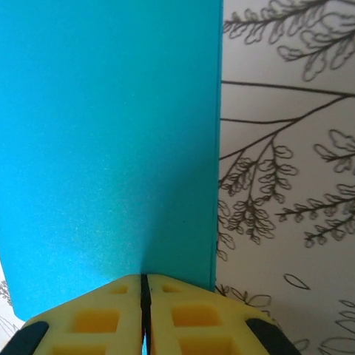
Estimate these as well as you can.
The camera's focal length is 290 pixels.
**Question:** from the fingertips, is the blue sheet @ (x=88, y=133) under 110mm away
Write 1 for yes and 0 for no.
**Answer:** 1

